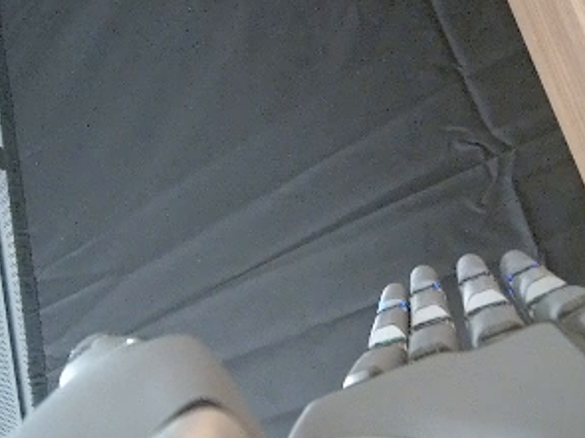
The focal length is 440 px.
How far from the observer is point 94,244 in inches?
29.71

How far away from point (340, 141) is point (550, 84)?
0.865ft

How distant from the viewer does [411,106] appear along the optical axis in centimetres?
56.0

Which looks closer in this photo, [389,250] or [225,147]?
[389,250]

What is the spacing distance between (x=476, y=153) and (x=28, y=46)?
0.84 metres

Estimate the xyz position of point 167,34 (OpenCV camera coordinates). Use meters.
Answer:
(-0.191, -0.272, 0.771)

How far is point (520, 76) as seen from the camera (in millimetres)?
505

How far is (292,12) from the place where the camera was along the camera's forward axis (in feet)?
2.20

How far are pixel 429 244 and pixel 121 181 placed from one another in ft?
1.63

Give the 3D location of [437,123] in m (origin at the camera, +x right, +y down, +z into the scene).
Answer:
(0.186, -0.110, 0.540)

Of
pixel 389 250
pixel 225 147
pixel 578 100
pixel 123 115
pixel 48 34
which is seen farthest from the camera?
pixel 48 34

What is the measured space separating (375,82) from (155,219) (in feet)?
1.23

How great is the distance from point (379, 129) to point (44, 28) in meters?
0.68

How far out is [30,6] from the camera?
94.0cm

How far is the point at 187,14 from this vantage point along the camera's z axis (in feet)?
2.49

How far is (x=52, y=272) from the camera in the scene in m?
0.78

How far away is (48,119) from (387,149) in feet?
2.03

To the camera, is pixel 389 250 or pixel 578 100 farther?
pixel 389 250

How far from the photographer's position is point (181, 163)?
0.71 m

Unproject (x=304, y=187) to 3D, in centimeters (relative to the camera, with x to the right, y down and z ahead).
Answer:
(2.1, -3.9, 60.7)

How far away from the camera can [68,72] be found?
85.9 cm

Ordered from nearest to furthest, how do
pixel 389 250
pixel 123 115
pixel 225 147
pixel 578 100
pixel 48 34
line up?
pixel 578 100, pixel 389 250, pixel 225 147, pixel 123 115, pixel 48 34

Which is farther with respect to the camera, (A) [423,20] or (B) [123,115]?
(B) [123,115]
